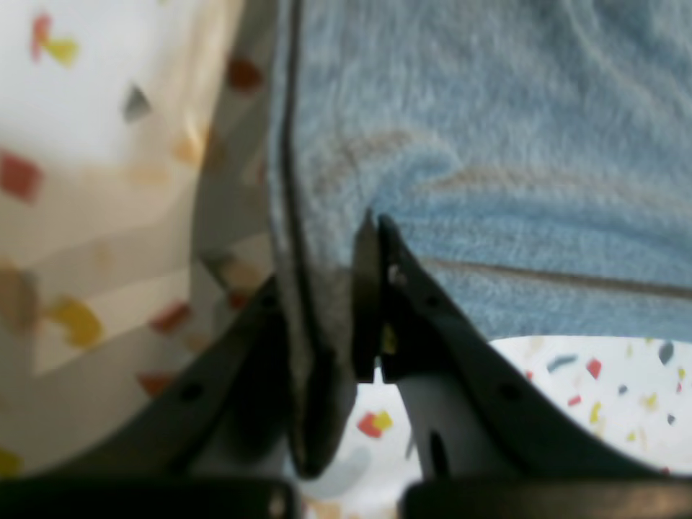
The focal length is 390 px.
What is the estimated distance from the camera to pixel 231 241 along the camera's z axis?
104mm

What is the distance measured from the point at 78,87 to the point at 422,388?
99 millimetres

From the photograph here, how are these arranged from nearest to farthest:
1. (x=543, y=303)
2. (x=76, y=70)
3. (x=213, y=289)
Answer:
(x=76, y=70) → (x=213, y=289) → (x=543, y=303)

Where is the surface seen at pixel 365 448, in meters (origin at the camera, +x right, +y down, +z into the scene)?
(0.006, 0.063, 0.129)

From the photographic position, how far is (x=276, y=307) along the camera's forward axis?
0.287ft

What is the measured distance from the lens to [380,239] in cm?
10.9

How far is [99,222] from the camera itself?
0.090 metres

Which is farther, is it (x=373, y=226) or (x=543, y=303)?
(x=543, y=303)

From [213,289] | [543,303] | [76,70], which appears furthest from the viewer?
[543,303]

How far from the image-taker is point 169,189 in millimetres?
95

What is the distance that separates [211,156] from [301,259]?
3.4 cm

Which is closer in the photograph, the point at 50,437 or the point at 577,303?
the point at 50,437

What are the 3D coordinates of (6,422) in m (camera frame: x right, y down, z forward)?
(-0.076, 0.037, 0.088)

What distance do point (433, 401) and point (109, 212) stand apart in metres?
0.083

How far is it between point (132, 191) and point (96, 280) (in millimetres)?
22

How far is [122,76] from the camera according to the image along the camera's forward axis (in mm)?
87

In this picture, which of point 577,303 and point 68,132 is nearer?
point 68,132

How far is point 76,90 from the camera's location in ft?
0.277

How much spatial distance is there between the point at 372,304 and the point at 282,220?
3.1 cm

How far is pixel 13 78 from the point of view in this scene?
0.080 metres

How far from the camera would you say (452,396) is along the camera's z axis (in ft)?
0.231

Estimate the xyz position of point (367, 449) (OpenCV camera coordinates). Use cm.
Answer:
(0.7, 6.3, 13.0)

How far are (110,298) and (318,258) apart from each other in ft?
0.163
